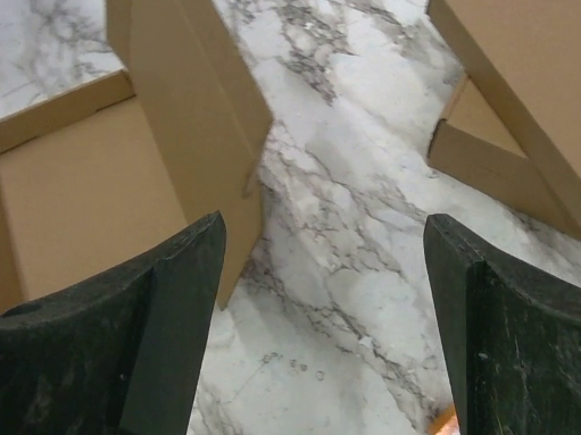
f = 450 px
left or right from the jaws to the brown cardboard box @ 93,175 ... left
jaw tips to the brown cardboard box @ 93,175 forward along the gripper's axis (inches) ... 5.7
